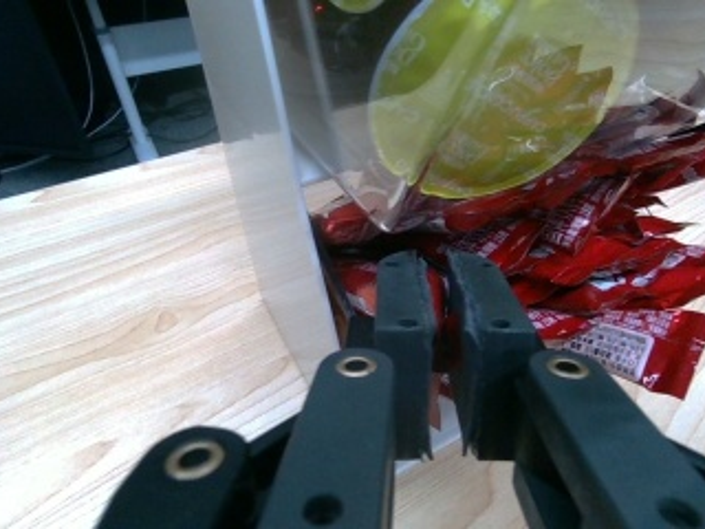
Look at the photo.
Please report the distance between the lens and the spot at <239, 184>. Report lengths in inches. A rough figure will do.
The camera is 8 in from the spot at <239, 184>.

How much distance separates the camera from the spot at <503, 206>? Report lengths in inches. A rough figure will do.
It's about 5 in away.

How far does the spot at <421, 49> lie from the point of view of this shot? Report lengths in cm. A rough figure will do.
The spot at <421, 49> sits about 8 cm away.

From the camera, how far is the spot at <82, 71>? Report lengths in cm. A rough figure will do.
Its depth is about 155 cm.

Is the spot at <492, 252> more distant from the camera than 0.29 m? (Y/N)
N

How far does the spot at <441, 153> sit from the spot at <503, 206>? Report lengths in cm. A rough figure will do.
Roughly 3 cm in a straight line.

